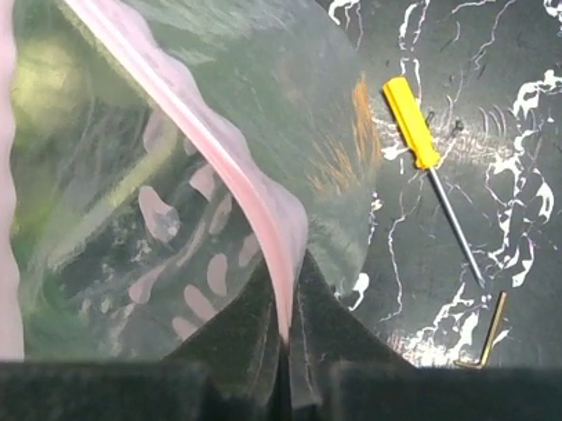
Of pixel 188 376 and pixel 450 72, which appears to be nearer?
pixel 188 376

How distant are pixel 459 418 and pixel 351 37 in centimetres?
43.1

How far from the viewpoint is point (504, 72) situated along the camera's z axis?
43.0 centimetres

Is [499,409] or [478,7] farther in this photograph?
[478,7]

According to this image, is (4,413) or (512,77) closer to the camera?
(4,413)

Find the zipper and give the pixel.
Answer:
[122,51]

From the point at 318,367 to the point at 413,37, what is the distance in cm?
39.7

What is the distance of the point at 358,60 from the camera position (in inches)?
17.30

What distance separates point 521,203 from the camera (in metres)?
0.432

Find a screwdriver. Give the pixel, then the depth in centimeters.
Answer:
(425, 155), 42.4 centimeters

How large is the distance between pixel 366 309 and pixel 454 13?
0.228 meters

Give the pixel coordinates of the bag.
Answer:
[162,203]

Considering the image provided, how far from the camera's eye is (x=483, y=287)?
43.6cm

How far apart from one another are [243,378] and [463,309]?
0.391 metres

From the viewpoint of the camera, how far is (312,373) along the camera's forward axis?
77mm

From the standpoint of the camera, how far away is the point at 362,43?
438 millimetres

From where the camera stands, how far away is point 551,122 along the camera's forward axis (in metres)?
0.428

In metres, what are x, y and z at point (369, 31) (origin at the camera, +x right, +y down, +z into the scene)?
(0.066, -0.134, 0.438)

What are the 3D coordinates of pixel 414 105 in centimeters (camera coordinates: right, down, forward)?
(9.6, -7.5, 42.4)

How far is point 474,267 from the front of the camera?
43.5cm
